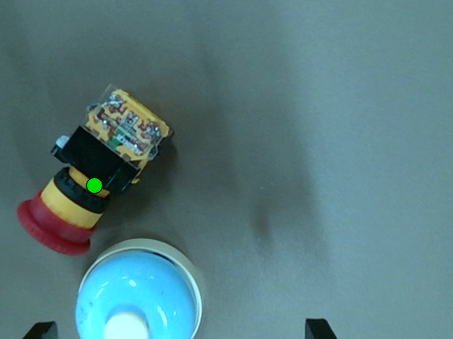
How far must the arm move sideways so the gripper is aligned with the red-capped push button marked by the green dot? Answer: Estimate: 4.1 centimetres left.
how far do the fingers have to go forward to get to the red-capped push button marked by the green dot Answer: Around 3.0 centimetres to go.
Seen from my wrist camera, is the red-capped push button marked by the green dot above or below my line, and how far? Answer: Move 5.2 centimetres up.
